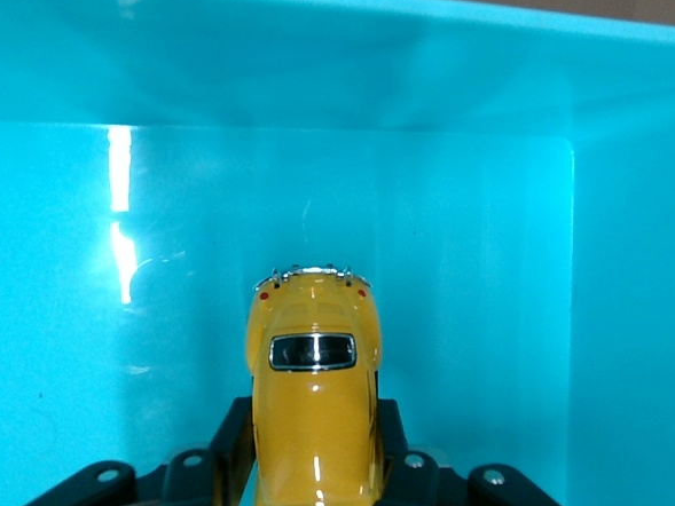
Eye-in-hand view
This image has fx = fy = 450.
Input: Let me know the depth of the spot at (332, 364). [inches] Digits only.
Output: 5.5
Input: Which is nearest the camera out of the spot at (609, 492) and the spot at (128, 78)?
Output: spot at (128, 78)
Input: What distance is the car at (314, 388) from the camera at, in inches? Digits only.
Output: 5.4
